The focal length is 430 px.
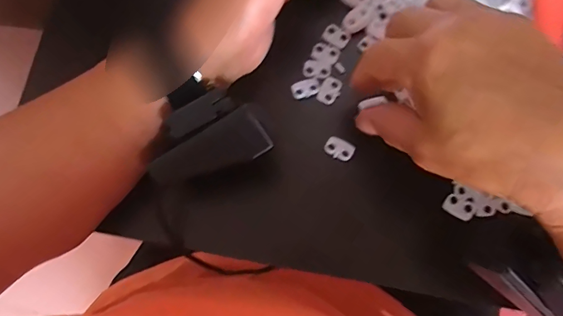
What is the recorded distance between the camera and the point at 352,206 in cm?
30.2

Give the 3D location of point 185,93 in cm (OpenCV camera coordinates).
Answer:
(-5.4, -3.6, 24.3)

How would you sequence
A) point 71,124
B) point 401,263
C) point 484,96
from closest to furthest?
point 484,96 → point 71,124 → point 401,263

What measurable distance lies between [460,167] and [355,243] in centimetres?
12.0

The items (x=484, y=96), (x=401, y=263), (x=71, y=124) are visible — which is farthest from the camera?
(x=401, y=263)

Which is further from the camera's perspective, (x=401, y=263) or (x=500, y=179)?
(x=401, y=263)

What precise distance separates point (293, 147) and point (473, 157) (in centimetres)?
14.3

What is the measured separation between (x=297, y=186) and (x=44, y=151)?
0.525ft

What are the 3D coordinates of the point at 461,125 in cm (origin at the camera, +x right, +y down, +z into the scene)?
(7.8, -1.4, 18.7)

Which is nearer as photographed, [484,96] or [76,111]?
[484,96]

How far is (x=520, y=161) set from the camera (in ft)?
0.58

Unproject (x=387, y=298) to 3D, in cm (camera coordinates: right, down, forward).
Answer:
(9.5, 12.6, 38.6)

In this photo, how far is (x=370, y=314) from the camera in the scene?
0.33m

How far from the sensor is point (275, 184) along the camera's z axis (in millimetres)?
309

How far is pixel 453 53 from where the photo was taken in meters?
0.19

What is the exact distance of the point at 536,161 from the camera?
0.17 meters

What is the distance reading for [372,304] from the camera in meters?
0.35

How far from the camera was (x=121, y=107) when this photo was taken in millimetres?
230

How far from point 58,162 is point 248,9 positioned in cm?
12.9

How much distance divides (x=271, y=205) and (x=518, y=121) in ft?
0.57

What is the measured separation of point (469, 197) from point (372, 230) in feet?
0.22

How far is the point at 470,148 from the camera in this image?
0.19 meters

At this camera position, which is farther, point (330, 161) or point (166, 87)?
point (330, 161)
